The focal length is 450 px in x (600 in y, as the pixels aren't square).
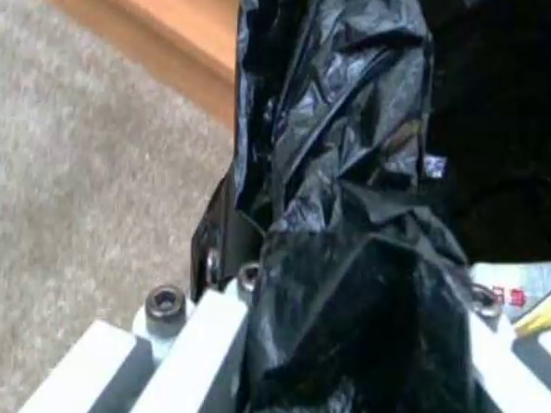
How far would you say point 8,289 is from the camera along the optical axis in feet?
1.14

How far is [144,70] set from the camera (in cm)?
51.0

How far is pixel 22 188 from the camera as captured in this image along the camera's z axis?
39.1 cm

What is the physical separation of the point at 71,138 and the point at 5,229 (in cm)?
9.6

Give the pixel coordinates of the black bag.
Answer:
(360, 143)

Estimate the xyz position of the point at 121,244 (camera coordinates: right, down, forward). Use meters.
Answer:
(-0.141, 0.025, 0.405)

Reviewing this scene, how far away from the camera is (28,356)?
0.33m

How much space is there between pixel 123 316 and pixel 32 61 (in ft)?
0.78

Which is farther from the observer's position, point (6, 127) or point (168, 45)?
point (168, 45)

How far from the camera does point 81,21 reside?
1.645ft

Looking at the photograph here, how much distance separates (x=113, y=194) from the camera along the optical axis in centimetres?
42.5

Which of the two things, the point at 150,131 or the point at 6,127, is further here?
the point at 150,131

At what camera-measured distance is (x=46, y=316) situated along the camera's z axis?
351mm

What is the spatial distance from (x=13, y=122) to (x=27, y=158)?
3.6 cm

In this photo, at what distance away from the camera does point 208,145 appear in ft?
1.64

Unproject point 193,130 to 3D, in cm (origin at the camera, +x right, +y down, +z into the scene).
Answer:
(-9.3, -6.5, 50.1)

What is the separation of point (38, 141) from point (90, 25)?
0.14 meters
